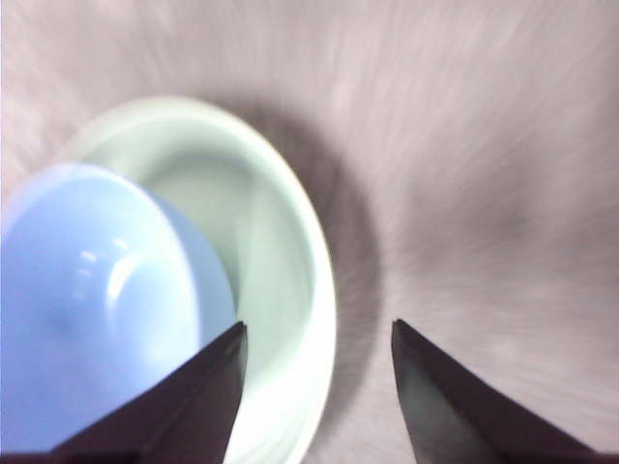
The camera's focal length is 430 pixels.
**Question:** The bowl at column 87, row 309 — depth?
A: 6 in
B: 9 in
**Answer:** B

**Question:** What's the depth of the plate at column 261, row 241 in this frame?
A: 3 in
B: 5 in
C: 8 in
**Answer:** C

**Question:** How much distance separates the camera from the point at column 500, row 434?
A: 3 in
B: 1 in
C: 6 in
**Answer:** A

